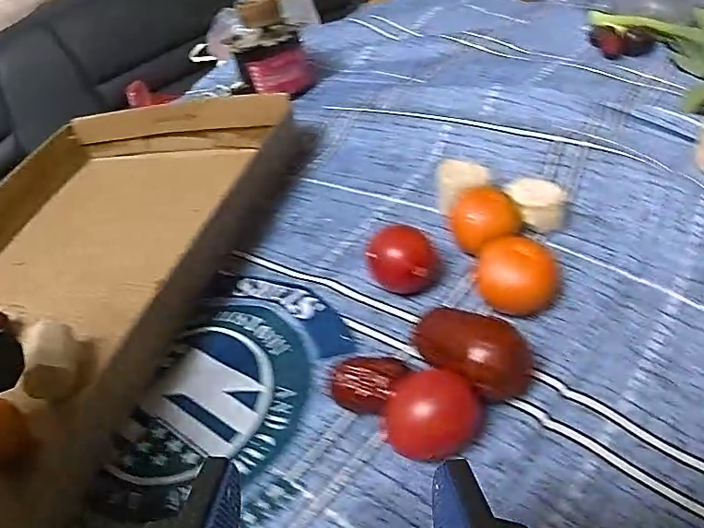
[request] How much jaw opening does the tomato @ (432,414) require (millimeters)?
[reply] Around 32mm
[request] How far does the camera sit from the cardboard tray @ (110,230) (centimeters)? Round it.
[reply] Around 34cm
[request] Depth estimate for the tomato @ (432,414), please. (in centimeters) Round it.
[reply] Around 18cm
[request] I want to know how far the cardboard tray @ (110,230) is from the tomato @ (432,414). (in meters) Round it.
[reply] Around 0.25m
